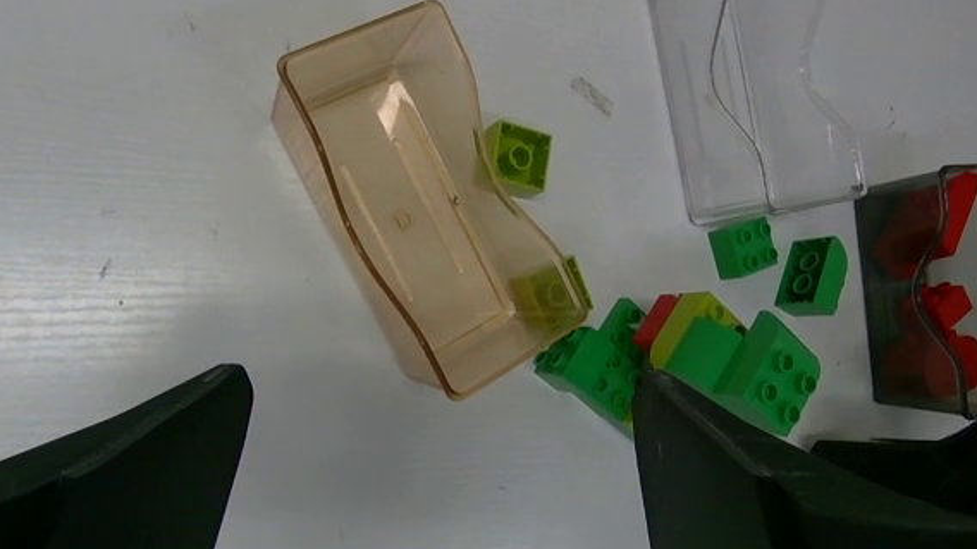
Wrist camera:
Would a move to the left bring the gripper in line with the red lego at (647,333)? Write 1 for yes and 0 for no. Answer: 0
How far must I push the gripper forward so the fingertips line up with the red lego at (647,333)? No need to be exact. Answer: 5 in.
